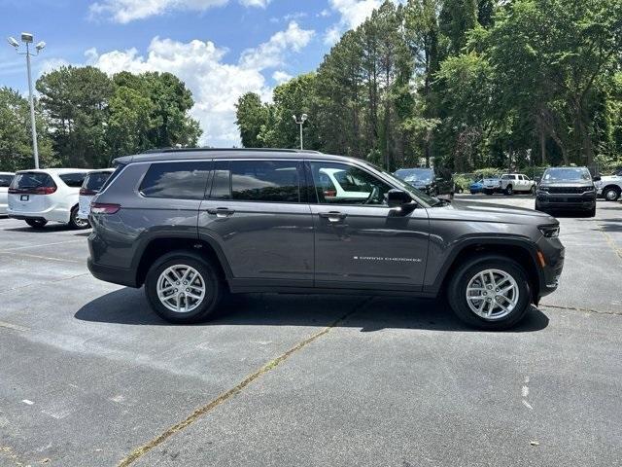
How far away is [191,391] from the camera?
3.88 m

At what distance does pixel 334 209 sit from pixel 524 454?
2916mm

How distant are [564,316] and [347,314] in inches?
92.4

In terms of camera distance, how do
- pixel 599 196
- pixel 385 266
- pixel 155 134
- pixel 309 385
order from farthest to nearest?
pixel 155 134 > pixel 599 196 > pixel 385 266 > pixel 309 385

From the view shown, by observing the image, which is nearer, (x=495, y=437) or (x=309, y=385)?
(x=495, y=437)

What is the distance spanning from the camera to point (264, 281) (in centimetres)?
550

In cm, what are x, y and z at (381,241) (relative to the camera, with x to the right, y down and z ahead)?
(70, 8, 526)

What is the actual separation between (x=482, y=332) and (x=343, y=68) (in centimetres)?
4640

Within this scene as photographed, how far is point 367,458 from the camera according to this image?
301cm

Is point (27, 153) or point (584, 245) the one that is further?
point (27, 153)

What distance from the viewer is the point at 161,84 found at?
65.5 metres

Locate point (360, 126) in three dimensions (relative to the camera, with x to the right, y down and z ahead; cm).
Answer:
(496, -1075, 5331)

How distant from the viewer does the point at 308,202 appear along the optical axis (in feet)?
17.7

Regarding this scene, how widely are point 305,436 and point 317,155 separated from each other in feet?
10.1

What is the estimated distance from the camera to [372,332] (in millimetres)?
5188

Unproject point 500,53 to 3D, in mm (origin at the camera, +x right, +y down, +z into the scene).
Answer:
(10842, -10340, 30281)

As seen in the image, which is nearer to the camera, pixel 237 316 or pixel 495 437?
pixel 495 437

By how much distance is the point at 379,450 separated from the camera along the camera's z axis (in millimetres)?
3088

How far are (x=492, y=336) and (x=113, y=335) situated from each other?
3.72 meters

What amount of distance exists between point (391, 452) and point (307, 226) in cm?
269

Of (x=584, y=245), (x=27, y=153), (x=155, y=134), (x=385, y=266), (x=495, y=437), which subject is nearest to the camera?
(x=495, y=437)

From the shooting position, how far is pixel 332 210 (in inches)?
209

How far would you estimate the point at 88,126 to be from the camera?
198 ft
